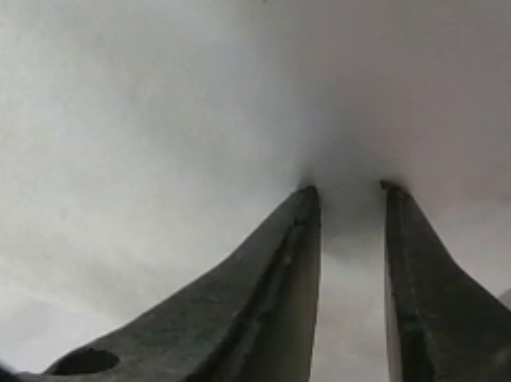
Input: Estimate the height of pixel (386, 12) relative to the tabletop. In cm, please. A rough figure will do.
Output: 0 cm.
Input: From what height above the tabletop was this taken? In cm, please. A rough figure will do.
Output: 9 cm.
